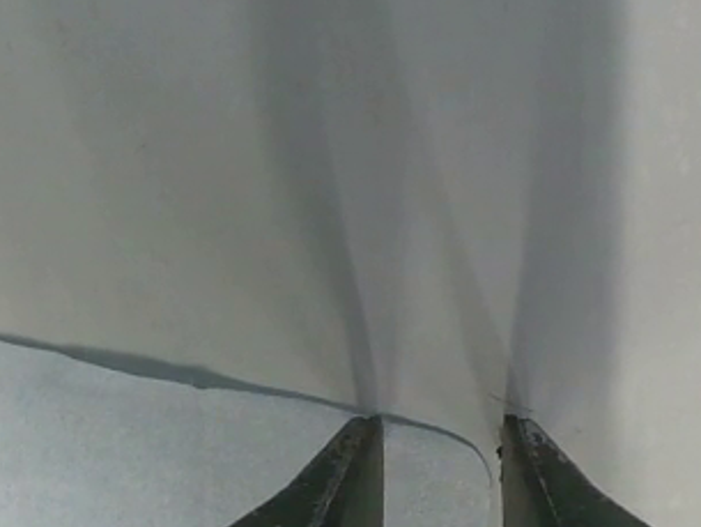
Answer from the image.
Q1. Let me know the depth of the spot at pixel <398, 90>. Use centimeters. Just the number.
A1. 13.0

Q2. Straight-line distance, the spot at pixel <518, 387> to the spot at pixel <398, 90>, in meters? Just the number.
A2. 0.050

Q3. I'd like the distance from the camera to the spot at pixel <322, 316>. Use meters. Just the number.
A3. 0.147

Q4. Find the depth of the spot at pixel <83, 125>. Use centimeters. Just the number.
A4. 14.5

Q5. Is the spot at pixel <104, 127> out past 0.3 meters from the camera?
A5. nope

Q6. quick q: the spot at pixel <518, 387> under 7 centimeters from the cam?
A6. nope

